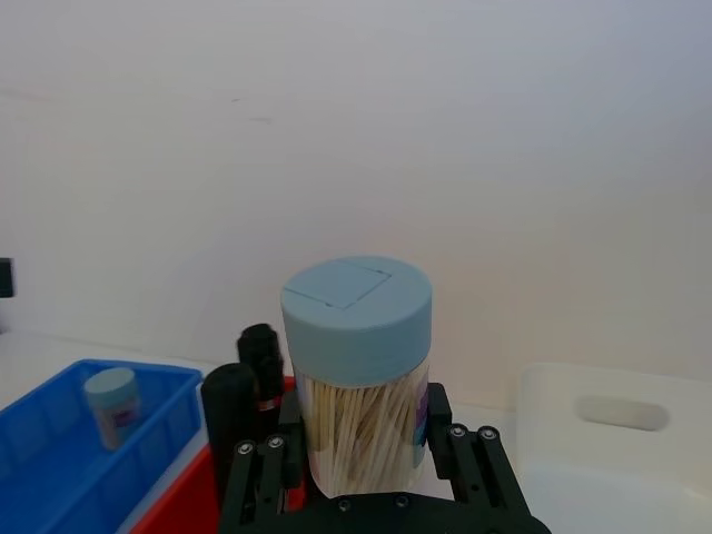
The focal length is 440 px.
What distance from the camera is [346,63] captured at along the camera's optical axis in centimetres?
44.5

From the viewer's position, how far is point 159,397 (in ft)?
1.741

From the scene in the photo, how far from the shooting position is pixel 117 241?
63.5cm

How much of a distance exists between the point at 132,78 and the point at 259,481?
1.804 ft

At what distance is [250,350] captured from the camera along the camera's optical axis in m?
0.397

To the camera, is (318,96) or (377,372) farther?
(318,96)

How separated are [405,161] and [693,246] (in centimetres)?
27.9

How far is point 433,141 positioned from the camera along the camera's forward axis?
44.3 centimetres

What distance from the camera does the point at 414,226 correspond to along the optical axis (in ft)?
1.580

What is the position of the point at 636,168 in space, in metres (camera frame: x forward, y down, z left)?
(0.389, -0.089, -0.252)

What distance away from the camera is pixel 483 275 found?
0.474 m

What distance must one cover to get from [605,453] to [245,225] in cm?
46.6

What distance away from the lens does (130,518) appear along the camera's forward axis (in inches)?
16.03

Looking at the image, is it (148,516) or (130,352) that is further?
(130,352)

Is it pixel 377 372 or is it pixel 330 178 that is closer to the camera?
pixel 377 372

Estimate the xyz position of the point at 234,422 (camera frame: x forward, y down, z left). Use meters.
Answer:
(0.330, 0.117, 0.091)

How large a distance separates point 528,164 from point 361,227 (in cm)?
18.9

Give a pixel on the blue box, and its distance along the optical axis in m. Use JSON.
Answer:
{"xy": [45, 445], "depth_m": 0.484}
